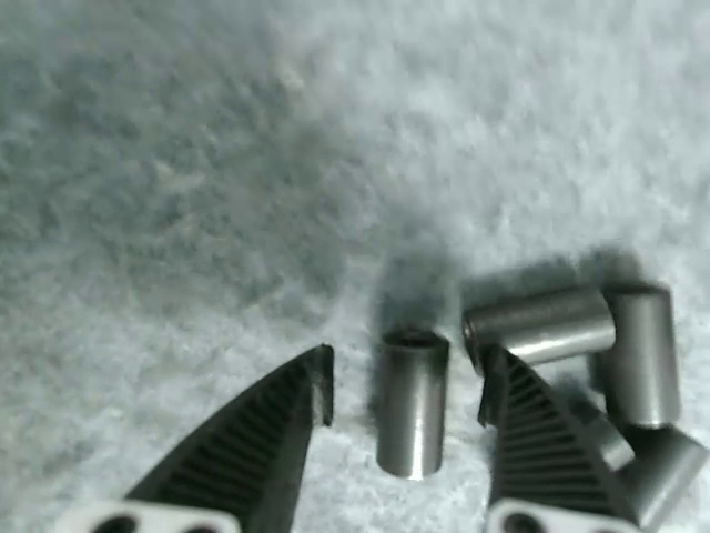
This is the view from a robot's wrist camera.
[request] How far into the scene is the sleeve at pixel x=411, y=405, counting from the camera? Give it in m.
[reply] ~0.11 meters
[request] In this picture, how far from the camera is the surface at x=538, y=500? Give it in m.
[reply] ~0.08 meters
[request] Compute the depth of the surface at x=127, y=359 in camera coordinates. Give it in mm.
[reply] ~118 millimeters
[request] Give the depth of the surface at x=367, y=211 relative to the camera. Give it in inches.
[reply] ~4 inches
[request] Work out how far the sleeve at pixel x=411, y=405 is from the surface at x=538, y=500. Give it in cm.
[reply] ~4 centimeters
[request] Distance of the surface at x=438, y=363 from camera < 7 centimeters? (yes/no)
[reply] no
